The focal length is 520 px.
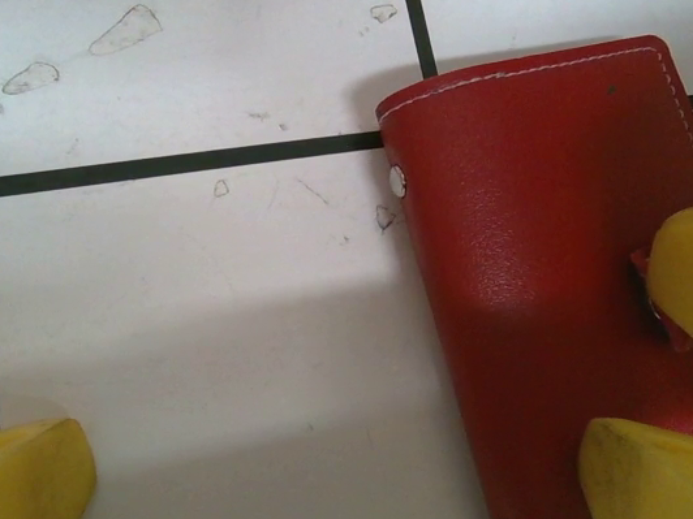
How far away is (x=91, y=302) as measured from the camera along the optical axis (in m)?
0.095

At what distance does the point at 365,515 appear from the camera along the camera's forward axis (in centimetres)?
10.3

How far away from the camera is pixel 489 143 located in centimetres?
10.1

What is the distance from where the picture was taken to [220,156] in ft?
0.344

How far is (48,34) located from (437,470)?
0.390 ft

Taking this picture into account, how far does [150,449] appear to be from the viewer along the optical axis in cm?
9.5

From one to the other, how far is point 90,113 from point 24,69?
1.5cm

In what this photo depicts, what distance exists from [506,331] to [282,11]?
8.3 cm

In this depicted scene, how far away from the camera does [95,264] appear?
0.096m

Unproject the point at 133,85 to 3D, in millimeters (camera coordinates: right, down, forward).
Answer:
(-43, -36, 102)

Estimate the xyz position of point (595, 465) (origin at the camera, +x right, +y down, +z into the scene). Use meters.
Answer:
(0.043, 0.036, 0.091)

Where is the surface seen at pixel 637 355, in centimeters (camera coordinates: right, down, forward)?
(5.7, 1.9, 10.3)

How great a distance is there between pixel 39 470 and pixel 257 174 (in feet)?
0.215

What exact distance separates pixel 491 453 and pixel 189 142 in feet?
0.280

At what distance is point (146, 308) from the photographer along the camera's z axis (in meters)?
0.098

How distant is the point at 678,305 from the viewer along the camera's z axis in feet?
0.306

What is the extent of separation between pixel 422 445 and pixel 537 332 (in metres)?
0.034

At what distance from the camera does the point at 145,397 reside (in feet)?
0.313
